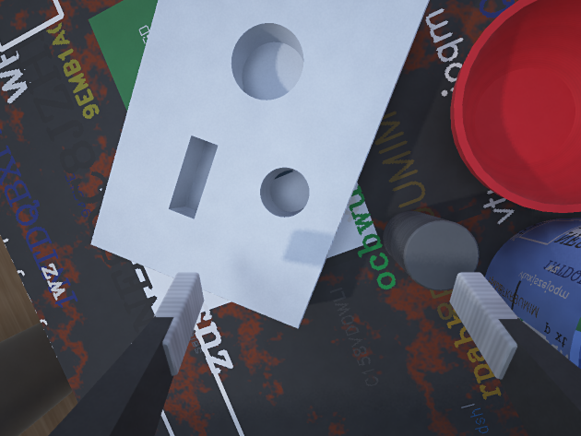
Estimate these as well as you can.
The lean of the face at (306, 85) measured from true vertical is 90°.
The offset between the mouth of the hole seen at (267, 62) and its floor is 1.8 cm.
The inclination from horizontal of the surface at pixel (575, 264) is 88°.
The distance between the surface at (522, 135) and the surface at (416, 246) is 8.2 cm.
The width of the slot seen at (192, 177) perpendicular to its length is 1.3 cm.
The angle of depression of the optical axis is 82°.
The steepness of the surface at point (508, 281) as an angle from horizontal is 85°.
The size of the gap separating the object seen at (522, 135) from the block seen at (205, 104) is 2.1 cm.
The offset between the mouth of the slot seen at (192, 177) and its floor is 1.8 cm.
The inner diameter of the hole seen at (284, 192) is 2.1 cm.
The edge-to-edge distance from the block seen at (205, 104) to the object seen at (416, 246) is 2.4 cm.
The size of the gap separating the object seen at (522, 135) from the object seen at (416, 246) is 1.9 cm.
